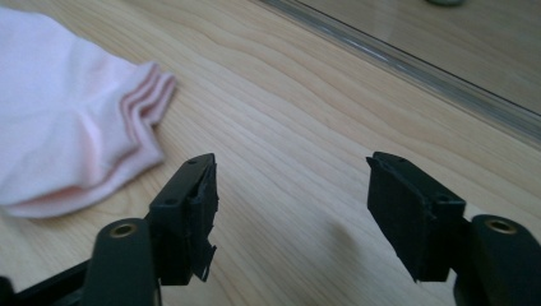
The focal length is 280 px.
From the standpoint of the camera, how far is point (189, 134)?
0.487ft

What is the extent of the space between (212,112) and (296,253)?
0.088 metres

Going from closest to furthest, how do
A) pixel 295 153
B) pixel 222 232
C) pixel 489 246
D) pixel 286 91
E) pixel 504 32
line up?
1. pixel 489 246
2. pixel 222 232
3. pixel 295 153
4. pixel 286 91
5. pixel 504 32

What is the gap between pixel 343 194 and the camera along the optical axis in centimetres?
12.9

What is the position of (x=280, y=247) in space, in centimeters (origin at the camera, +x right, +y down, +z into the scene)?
(0.4, 4.0, 11.7)

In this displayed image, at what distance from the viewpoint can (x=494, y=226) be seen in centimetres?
6.3

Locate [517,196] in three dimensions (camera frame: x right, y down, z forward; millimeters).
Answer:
(115, 20, 128)

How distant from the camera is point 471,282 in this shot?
60 millimetres

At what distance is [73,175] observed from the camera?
0.131 metres

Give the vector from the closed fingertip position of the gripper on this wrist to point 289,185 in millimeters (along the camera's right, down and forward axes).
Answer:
(0, 9, 20)

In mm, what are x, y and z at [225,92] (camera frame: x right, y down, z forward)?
(-27, -36, 165)

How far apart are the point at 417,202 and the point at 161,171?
0.113m

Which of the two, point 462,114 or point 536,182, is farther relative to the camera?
point 462,114

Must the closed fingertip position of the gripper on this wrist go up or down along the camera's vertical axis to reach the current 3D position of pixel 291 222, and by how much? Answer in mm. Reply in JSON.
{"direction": "down", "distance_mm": 24}

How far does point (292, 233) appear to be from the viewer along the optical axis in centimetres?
12.0

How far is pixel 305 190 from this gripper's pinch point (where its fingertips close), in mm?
23

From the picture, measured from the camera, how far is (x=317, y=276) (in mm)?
111

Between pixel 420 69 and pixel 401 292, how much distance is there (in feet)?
0.434

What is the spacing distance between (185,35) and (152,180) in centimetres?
11.5

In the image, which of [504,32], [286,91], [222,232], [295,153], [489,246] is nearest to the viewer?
[489,246]

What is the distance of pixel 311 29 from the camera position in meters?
0.197

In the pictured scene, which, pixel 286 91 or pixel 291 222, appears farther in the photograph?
pixel 286 91

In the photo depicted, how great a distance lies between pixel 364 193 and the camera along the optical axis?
13.0 cm

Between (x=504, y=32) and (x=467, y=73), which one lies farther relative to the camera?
(x=504, y=32)

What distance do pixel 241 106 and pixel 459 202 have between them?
11.8cm

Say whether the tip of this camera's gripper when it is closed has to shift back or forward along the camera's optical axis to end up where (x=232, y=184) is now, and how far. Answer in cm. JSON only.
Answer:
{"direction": "forward", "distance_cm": 2.0}

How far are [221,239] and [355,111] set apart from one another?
0.098m
